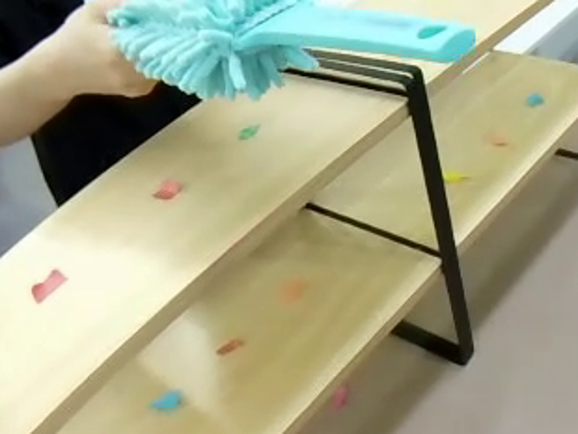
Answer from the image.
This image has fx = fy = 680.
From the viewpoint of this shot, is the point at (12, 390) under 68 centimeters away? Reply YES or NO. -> YES.
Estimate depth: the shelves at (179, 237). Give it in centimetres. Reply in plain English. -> Its depth is about 46.6 centimeters.
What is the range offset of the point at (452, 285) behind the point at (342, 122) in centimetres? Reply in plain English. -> Around 12.1 centimeters deeper.
